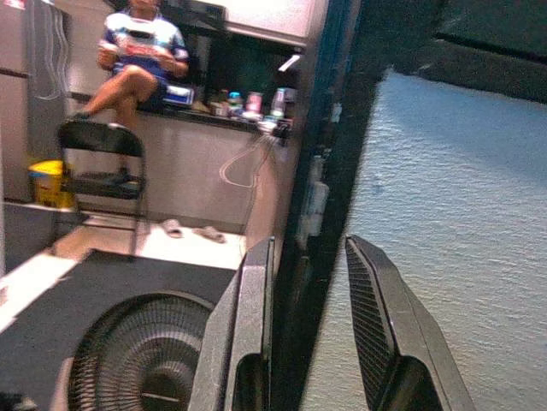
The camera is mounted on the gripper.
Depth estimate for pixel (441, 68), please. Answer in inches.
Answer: ~9.3 in.
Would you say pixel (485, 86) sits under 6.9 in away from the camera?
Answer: No.
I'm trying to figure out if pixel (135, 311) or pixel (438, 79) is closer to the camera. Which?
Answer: Pixel (438, 79).
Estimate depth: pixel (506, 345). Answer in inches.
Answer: ~12.5 in.
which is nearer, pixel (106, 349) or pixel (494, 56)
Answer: Pixel (494, 56).
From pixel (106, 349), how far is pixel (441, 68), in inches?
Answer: ~23.6 in.
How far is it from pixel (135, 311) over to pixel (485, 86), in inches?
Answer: ~22.0 in.
